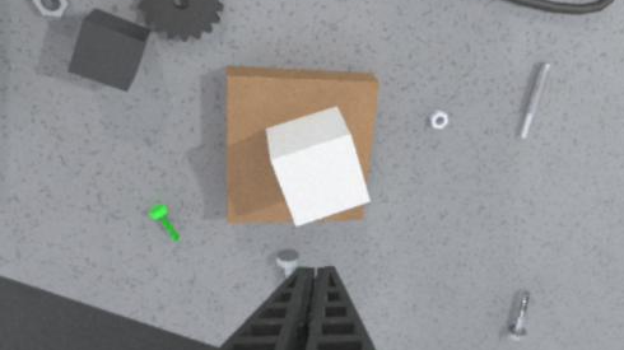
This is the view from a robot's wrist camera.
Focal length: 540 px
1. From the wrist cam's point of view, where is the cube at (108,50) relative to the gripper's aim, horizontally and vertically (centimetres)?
10.8 left and 3.9 up
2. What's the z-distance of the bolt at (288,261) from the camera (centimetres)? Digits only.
34.3
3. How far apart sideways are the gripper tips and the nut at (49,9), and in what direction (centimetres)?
14.0 left
